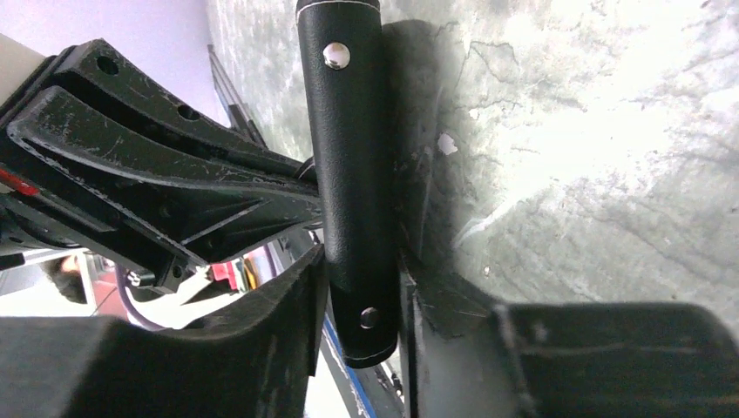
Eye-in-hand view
Not the pixel distance, the real one: how far is the spot at <455, 225> from the spot at <630, 138>, in cm? Reply in plain English.
=> I'd say 5.8 cm.
The spot at <455, 225> and the spot at <611, 67>: which of them is farther from the lens? Reply in plain English.
=> Probably the spot at <455, 225>.
How far off is the spot at <630, 138> from whoever took this picture, in cm? Reply in plain English.
=> Depth: 6.4 cm.
Work out how far the spot at <3, 138> is from the camera's viewpoint. Give it in cm. Reply in plain English.
=> Close to 12.6 cm.
What's the z-distance of the spot at <509, 105> from the camera, in cm? Reply in plain English.
=> Looks like 8.7 cm.
